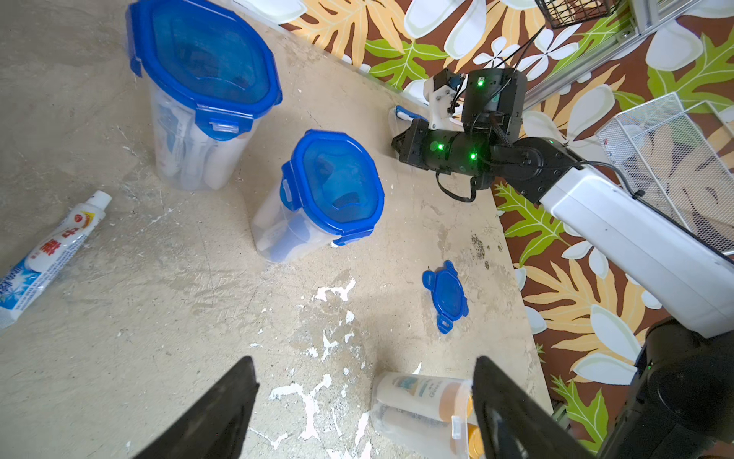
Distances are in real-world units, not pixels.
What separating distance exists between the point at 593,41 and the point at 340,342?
81.6 cm

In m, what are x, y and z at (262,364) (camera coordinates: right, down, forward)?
(-0.104, 0.131, 0.263)

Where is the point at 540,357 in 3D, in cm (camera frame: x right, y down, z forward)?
(46.5, 32.5, 68.3)

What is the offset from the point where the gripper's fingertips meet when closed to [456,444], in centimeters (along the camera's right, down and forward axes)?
(7.8, 12.3, 12.4)

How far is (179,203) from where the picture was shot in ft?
0.853

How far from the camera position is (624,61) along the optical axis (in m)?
0.579

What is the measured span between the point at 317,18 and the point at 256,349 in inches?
19.36

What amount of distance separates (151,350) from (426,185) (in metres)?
0.482

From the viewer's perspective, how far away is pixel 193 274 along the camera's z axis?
0.818 feet

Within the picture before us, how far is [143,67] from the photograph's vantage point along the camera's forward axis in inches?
5.73

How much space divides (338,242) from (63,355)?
0.213 meters

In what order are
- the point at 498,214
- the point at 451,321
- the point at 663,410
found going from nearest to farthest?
the point at 663,410 → the point at 451,321 → the point at 498,214

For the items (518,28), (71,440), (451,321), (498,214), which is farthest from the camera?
(498,214)

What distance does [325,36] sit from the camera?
47.8 cm

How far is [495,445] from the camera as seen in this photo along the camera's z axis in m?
0.082

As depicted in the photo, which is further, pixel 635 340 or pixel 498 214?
pixel 498 214

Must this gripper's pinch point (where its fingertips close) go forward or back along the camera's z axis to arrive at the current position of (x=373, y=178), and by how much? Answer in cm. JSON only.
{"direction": "forward", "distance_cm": 13.3}

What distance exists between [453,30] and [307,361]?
602mm

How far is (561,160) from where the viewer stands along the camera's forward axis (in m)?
0.276

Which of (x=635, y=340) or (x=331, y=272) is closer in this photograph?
(x=331, y=272)

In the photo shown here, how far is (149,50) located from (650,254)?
42.5 centimetres

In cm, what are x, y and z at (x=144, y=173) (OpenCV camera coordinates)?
(-21.3, -4.8, 24.9)

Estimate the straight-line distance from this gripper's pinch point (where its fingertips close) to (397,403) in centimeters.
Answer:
24.6

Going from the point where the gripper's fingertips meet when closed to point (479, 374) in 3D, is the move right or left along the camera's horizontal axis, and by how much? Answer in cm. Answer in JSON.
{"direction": "right", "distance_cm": 4.0}

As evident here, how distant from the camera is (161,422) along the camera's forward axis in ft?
0.683

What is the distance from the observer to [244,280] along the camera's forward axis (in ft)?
0.903
